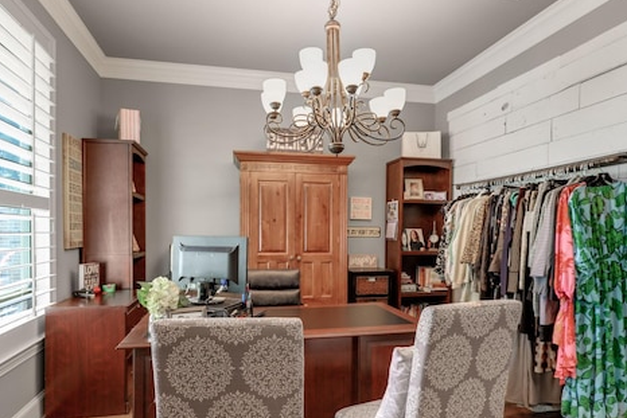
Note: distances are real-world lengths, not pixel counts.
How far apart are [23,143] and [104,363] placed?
1.49m

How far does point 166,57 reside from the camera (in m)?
3.99

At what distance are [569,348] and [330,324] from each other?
4.47 feet

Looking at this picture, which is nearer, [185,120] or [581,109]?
[581,109]

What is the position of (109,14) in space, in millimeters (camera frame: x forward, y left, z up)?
(3204, 1505, 1433)

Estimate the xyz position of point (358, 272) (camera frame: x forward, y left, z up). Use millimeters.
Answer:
(4077, -452, -638)

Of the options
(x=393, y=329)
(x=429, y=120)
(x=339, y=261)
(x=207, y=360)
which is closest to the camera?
(x=207, y=360)

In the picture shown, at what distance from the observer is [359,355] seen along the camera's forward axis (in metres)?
2.11

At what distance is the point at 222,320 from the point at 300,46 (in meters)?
3.04

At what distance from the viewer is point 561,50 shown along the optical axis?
10.1ft

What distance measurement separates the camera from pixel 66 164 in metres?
3.09

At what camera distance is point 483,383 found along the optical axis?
148cm

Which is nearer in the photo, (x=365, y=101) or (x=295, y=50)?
(x=295, y=50)

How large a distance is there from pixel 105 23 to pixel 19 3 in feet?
2.79

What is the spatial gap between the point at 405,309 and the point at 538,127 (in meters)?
2.12

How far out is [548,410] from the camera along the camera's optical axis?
9.12 feet

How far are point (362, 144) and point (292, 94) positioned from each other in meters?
0.91

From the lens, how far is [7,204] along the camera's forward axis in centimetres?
234

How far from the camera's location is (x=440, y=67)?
13.6 feet

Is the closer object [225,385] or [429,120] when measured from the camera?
[225,385]

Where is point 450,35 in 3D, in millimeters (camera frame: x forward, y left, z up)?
(3465, -1122, 1411)

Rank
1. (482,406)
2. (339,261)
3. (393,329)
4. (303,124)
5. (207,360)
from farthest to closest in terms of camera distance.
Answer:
(339,261), (303,124), (393,329), (482,406), (207,360)

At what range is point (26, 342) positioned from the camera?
251 cm
